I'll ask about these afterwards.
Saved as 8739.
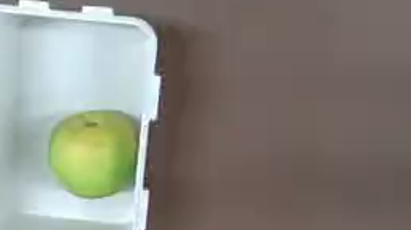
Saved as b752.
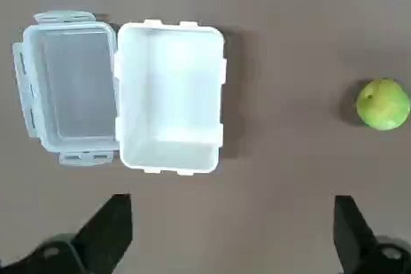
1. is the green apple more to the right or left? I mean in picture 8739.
left
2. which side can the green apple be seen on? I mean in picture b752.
right
